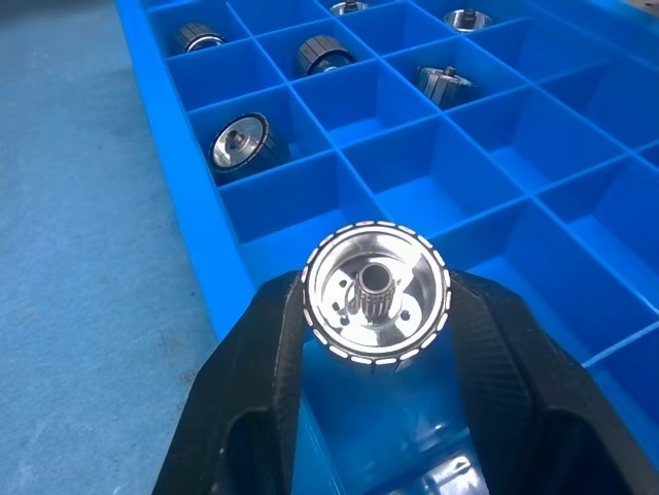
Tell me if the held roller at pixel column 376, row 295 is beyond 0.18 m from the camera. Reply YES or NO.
NO
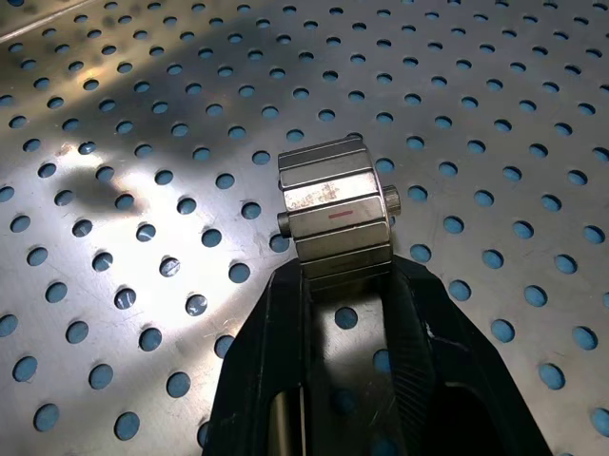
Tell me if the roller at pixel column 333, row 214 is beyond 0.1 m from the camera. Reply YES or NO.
NO
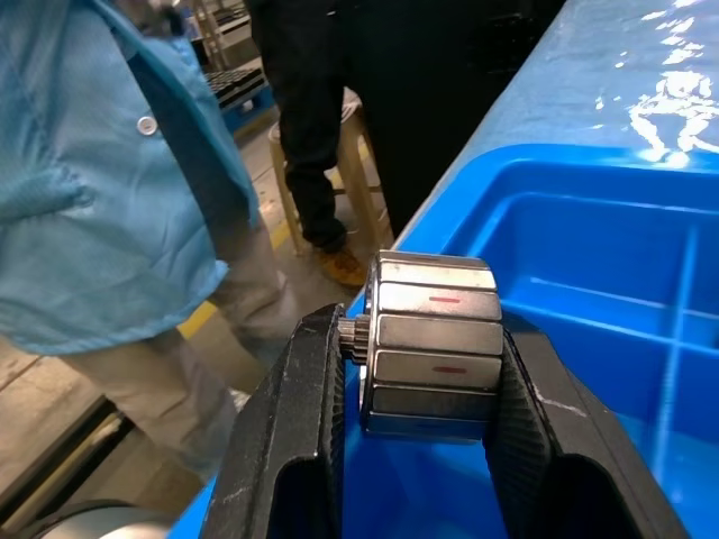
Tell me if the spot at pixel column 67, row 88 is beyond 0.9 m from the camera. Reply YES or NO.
NO
